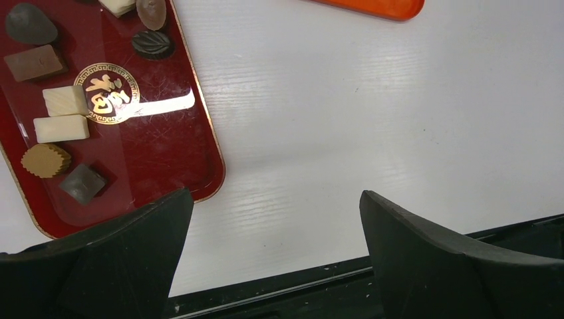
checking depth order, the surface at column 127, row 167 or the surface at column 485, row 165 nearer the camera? The surface at column 127, row 167.
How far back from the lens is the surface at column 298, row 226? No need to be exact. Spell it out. Three hundred eighteen millimetres.
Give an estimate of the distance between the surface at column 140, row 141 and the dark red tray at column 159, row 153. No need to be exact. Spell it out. Twenty-one millimetres.
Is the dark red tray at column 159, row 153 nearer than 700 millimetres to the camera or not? Yes.
